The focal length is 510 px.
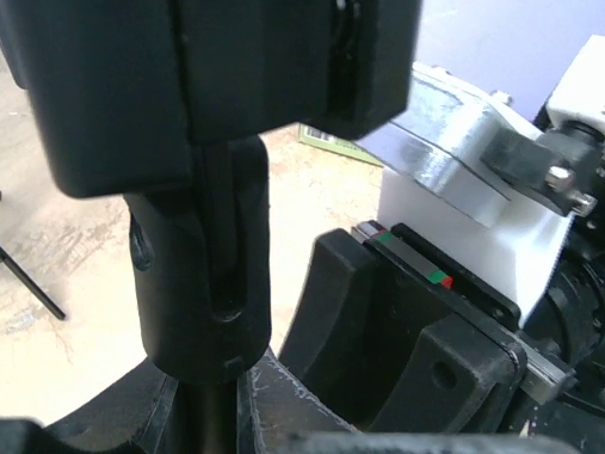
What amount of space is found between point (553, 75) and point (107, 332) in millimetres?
567

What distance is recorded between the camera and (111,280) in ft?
1.30

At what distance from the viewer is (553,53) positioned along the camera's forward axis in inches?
24.18

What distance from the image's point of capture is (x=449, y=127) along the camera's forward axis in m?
0.12

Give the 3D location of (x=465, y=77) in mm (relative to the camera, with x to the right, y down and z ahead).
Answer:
(199, -184, 661)

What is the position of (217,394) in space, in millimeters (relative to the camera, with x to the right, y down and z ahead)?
(-16, 31, 92)

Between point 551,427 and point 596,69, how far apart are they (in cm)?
31.7

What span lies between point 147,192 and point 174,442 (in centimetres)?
4.5

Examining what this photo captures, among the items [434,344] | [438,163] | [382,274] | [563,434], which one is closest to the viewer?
[438,163]

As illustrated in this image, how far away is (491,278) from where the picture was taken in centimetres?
15.3

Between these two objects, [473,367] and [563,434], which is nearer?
[473,367]

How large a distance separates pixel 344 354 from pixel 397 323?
24 millimetres

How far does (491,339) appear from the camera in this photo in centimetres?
14.2

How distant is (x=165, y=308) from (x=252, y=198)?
22 millimetres

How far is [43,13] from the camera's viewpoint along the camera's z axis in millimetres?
46

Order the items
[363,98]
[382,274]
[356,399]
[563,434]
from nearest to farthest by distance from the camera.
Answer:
[363,98], [382,274], [356,399], [563,434]

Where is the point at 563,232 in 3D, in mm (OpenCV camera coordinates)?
(67, 2, 140)

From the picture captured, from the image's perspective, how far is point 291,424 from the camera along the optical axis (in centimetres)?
7.6

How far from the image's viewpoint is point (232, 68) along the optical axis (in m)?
0.06

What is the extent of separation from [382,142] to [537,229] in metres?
0.05

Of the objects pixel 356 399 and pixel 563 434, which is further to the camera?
pixel 563 434

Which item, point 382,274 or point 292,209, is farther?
point 292,209

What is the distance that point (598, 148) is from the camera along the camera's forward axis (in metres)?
0.12
